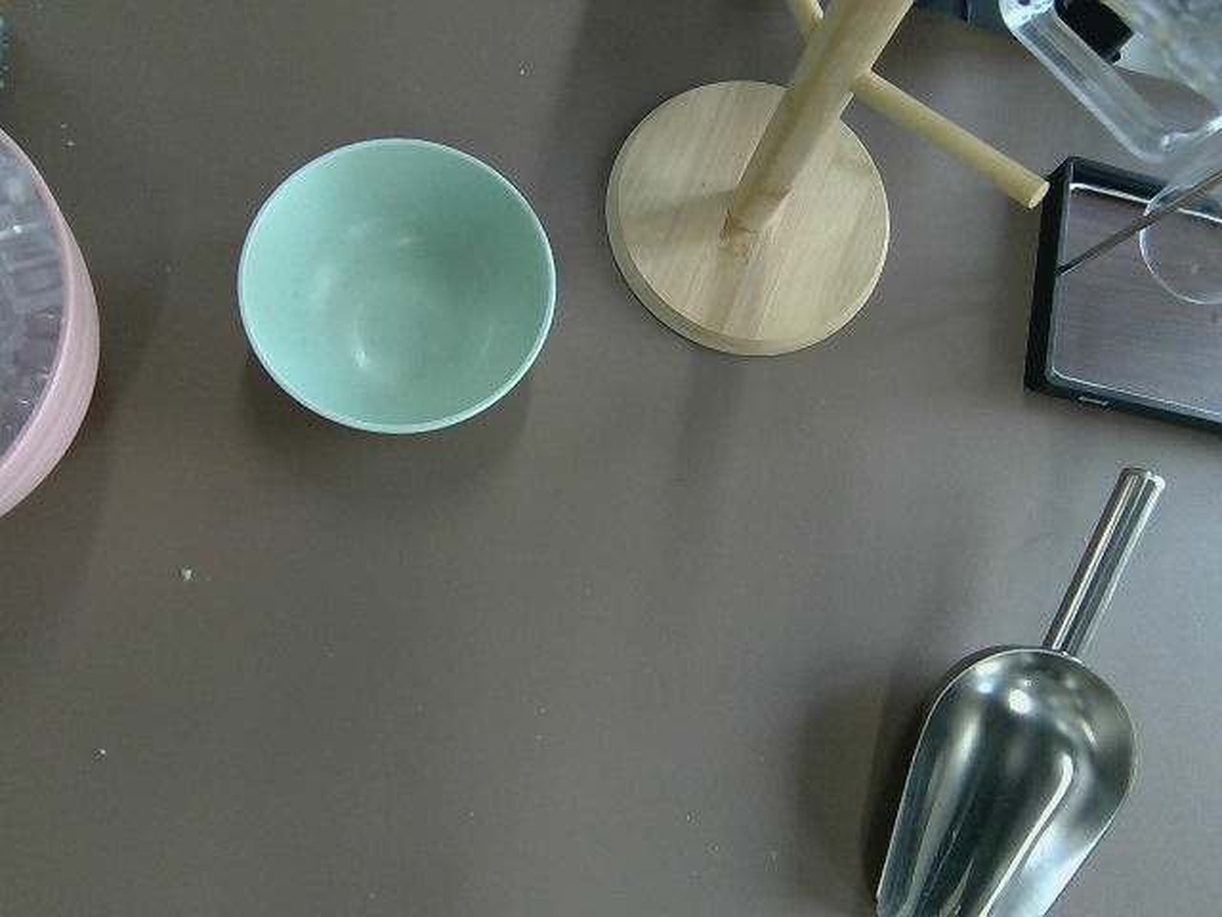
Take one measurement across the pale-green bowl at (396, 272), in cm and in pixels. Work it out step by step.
True size: about 13.3 cm
Edges: (239, 285), (554, 285)
Apparent size = 554 - 239 = 315 px
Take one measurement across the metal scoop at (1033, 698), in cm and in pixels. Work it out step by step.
True size: about 8.2 cm
Edges: (952, 677), (1131, 725)
Apparent size = sqrt((1131 - 952)^2 + (725 - 677)^2) = 185 px
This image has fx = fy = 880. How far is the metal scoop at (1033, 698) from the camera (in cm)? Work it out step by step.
Depth = focal length * true size / apparent size = 880 * 8.2 / 185 = 39.0 cm
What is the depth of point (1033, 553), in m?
0.45
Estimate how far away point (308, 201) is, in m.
0.39
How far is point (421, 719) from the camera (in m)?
0.40
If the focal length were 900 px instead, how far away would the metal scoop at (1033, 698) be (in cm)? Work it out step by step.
Depth = focal length * true size / apparent size = 900 * 8.2 / 185 = 39.9 cm
